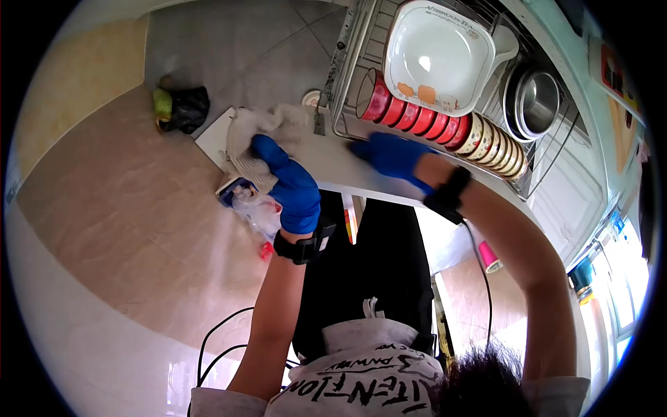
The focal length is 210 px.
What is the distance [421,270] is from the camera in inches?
16.49

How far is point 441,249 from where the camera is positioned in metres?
1.839

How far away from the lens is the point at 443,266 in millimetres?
1949

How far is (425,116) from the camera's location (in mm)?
377

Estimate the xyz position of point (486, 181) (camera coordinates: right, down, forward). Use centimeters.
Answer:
(43.8, -8.3, 47.9)

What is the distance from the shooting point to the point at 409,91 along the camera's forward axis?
29.5 centimetres

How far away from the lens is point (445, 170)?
22.0cm

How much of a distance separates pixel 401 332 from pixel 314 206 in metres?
0.264

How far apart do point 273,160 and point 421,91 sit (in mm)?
282

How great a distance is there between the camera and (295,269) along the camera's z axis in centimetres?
27.3

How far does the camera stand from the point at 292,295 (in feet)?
0.904

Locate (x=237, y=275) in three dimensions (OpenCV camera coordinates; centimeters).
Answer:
(-41.2, 28.8, 85.9)

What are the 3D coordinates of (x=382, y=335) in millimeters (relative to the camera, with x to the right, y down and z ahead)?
(85, 203, 299)

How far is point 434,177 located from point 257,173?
192mm

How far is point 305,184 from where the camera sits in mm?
216

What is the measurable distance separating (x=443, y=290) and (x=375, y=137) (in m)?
2.149

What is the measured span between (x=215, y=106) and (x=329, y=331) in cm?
97.7
